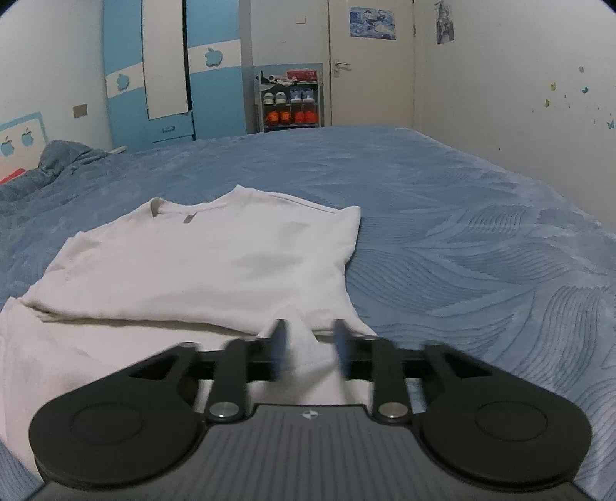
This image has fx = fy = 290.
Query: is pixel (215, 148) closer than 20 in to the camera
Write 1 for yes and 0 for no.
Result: 0
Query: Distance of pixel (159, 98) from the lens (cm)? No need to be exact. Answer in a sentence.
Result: From the viewpoint of this photo, pixel (159, 98) is 163 cm away.
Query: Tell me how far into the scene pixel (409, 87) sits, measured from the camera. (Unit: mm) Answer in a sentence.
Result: From the lens, pixel (409, 87) is about 2121 mm away.
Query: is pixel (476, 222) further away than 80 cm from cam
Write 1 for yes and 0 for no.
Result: 0
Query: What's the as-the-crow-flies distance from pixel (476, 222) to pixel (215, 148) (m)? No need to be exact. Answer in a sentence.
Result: The Euclidean distance from pixel (476, 222) to pixel (215, 148) measures 0.87 m.
